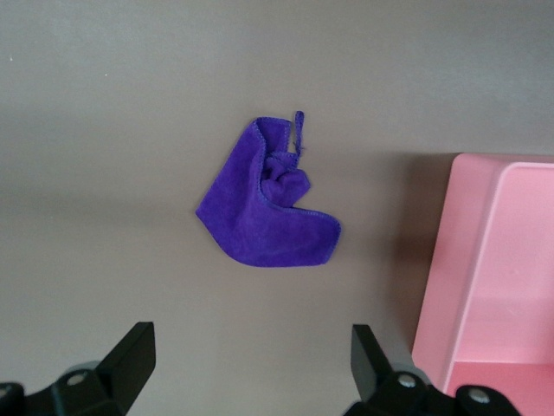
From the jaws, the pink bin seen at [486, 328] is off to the right as seen in the photo.
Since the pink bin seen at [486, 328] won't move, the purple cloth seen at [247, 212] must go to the right in the image to meet it.
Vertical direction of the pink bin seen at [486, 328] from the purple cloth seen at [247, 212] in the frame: down
